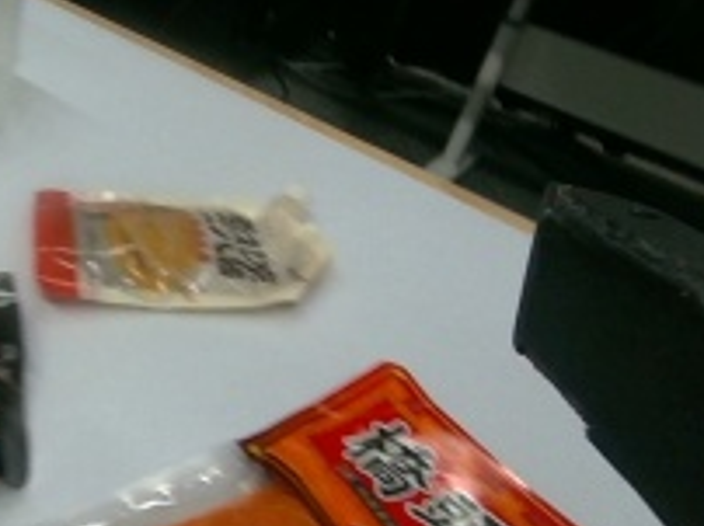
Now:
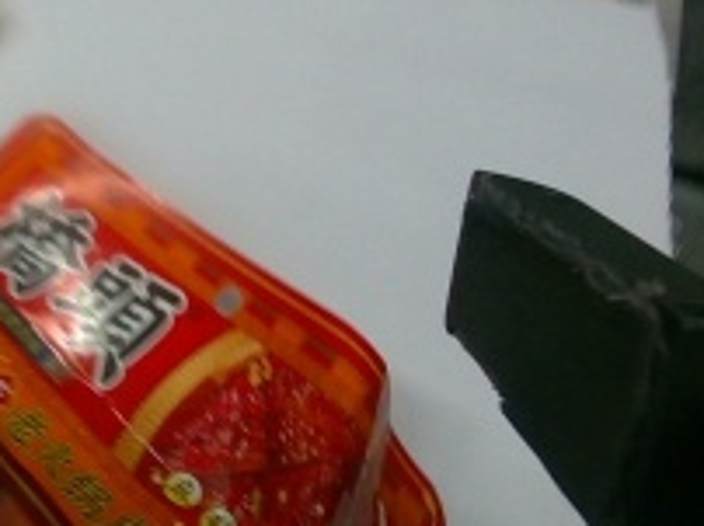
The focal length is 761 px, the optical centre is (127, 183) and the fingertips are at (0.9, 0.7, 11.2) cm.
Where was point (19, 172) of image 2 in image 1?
[372, 401]
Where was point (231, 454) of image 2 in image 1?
out of view
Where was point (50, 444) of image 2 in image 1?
out of view
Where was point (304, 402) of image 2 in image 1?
out of view
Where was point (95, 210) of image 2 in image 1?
[437, 448]
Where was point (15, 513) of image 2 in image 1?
out of view
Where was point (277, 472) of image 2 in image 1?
out of view
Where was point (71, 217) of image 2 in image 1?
[418, 448]
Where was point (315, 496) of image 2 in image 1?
out of view
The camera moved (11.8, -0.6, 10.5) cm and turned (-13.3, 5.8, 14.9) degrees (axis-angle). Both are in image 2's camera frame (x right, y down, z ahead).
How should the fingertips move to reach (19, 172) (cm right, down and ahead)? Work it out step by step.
Same point in image 1: (372, 401)
Lens distortion: small
Corrected for the turn = (372, 401) rotated by (13.3, -5.8, -14.9) degrees = (307, 161)
Shift in x = 307 - 19 = 288 px
Pixels from centre = 307 - 127 = 180 px
Depth = (focal length * move right - pixels from centre * move ahead) / shift = (761 * 11.8 - 180 * 10.5) / 288 = (8979.8 - 1890) / 288 = 7089.8 / 288 = 24.6 cm
Right of the camera = (x - centre x) * depth / focal length = (19 - 127) * 24.6 / 761 = -3.5 cm
Down from the camera = (y - centre y) * depth / focal length = (172 - 183) * 24.6 / 761 = -0.4 cm
From the fingertips = (right, down, depth) - fingertips = (-3.5, -0.4, 24.6) - (0.9, 0.7, 11.2) = (-4.4, -1.1, 13.4) cm
Between the fingers? no
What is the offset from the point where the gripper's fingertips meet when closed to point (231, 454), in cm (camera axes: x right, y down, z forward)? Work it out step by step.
Same point in image 1: out of view, so can't triangulate
Estimated depth ~ 17.3 cm
Right of the camera = (x - centre x) * depth / focal length = (231 - 127) * 17.3 / 761 = 2.4 cm
Down from the camera = (y - centre y) * depth / focal length = (454 - 183) * 17.3 / 761 = 6.2 cm
From the fingertips = (right, down, depth) - fingertips = (2.4, 6.2, 17.3) - (0.9, 0.7, 11.2) = (1.5, 5.5, 6.1) cm
Between the fingers? no
